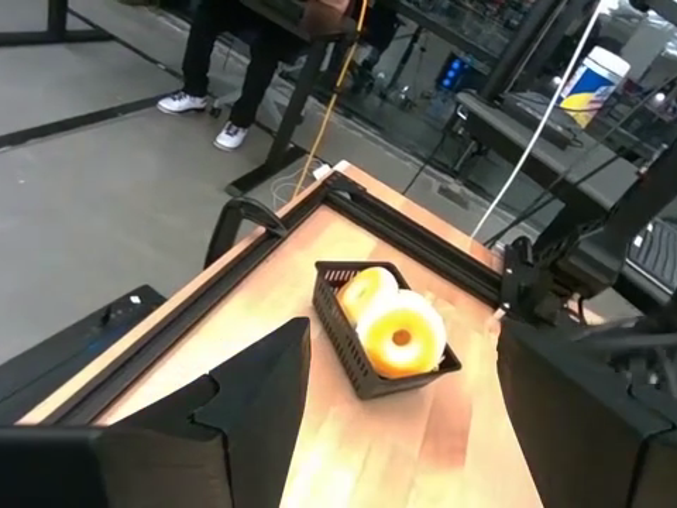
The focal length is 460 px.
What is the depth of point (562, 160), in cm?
100.9
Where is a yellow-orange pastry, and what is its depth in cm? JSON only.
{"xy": [401, 329], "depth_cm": 44.1}
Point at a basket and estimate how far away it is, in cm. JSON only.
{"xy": [373, 387], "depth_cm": 43.1}
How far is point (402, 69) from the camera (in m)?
3.71
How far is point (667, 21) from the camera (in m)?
0.98
